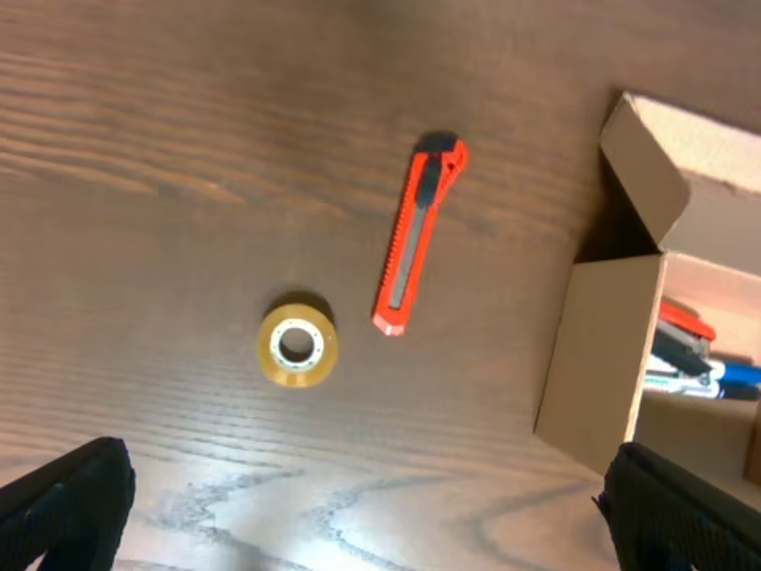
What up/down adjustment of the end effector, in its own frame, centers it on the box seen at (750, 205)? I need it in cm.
down by 4.4 cm

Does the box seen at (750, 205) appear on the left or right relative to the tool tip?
right

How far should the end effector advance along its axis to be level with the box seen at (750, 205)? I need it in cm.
30.7 cm

